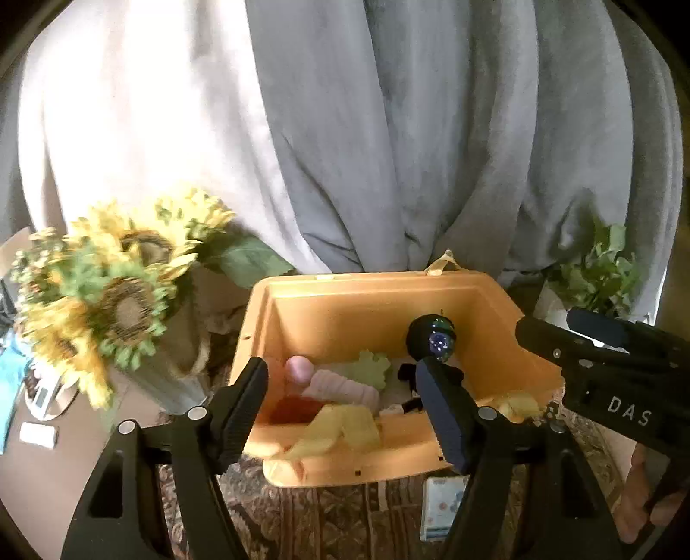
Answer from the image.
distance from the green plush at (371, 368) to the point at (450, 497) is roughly 7 inches
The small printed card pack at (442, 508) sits 7 inches from the camera.
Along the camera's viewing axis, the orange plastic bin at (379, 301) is 12 inches out.
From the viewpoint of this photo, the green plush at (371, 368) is 12 inches away.
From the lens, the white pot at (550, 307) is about 10 inches away.
